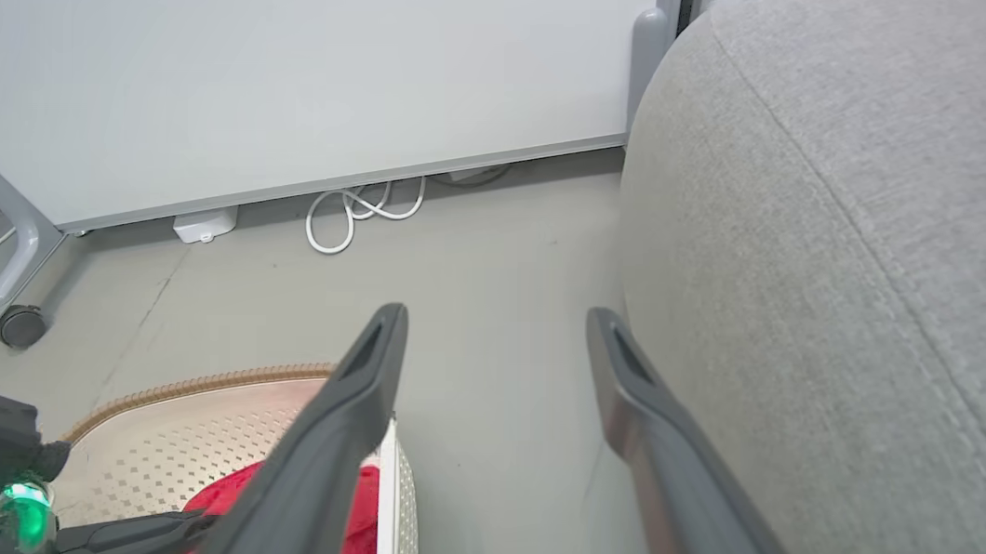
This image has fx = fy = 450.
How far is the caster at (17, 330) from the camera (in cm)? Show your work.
Real size: about 6.5 cm
Edge pixels: (7, 345), (36, 307)
Size in the image = sqrt((36 - 7)^2 + (345 - 307)^2) = 48 px
Depth = focal length * real size / size in the image = 450 * 6.5 / 48 = 60.9 cm
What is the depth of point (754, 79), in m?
0.223
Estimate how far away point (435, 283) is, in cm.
61.5
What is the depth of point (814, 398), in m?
0.145
